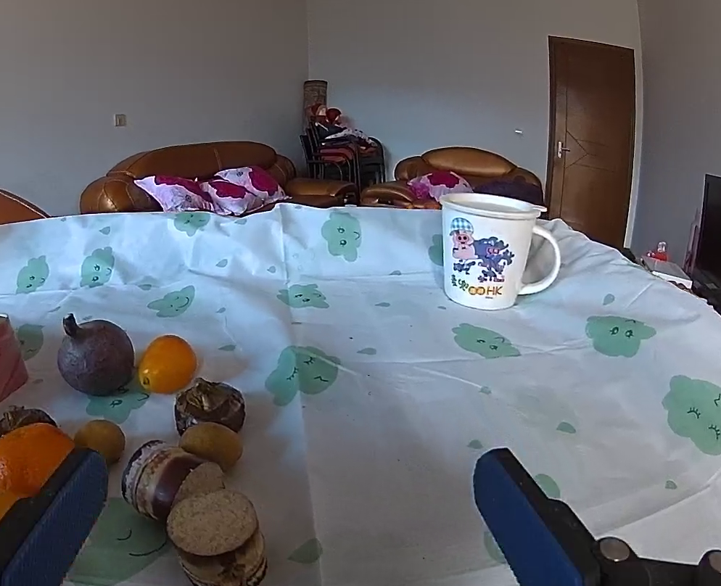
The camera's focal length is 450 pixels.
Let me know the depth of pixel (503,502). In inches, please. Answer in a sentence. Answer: The depth is 3.5 inches.
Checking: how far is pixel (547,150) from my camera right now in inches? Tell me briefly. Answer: Somewhere near 153.4 inches.
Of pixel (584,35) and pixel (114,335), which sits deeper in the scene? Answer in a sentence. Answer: I'd go with pixel (584,35).
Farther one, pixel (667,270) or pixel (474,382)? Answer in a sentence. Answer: The farther one is pixel (667,270).
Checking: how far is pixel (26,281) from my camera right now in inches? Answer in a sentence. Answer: Its depth is about 16.5 inches.
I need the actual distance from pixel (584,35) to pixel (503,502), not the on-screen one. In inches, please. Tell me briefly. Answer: About 185.1 inches.
